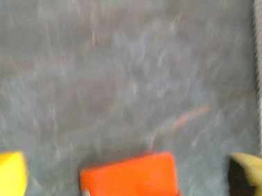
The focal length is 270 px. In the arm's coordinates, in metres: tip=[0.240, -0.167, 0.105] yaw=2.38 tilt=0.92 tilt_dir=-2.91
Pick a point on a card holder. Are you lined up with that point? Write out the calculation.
Card holder: pixel (129, 192)
Going straight down, the gripper lands at: (34, 158)
Gap right in the image: about 0.064 m
Gap up in the image: about -0.023 m
Image right, in the arm's axes = (cos(yaw), sin(yaw)) = (cos(2.38), sin(2.38)) = (-0.724, 0.690)
Image up, in the arm's axes = (-sin(yaw), cos(yaw)) = (-0.690, -0.724)
Move = gap right * image right + gap up * image up = 0.064 * (-0.724, 0.690) + (-0.023) * (-0.690, -0.724) = (-0.030, 0.061) m
New position = tip + move = (0.240, -0.167) + (-0.030, 0.061) = (0.210, -0.106) m
Distance to move = sqrt((-0.030)^2 + 0.061^2) = 0.068 m
Lined up (within 0.02 m)? 0.068 >= 0.02, so no
